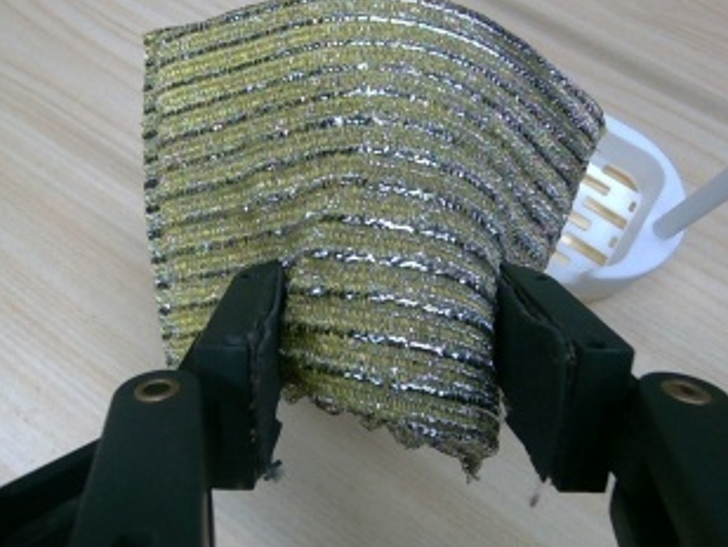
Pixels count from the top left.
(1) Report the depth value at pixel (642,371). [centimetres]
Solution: 18.9 centimetres, roughly.
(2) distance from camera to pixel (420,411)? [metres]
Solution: About 0.084 metres.
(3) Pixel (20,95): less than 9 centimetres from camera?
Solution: No.
